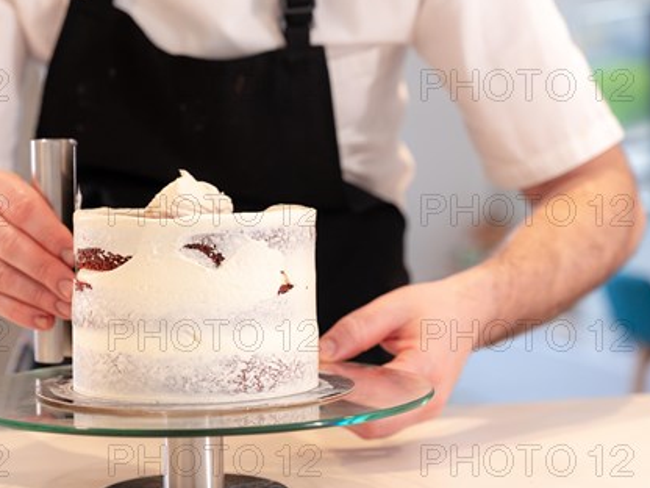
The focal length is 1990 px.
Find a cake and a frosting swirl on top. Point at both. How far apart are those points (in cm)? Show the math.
Cake: pixel (194, 299), depth ≈ 120.3 cm
Frosting swirl on top: pixel (188, 199), depth ≈ 123.3 cm
Gap in the image plane ≈ 6.1 cm
Depth gap = 123.3 - 120.3 = 3.0 cm
Total distance = √(gap in the image plane² + depth gap²) = √(6.1² + 3.0²) = 6.8 cm
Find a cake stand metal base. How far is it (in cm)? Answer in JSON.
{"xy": [192, 485], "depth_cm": 127.3}
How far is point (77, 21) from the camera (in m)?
1.747
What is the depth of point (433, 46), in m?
1.825
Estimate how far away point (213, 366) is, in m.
1.208
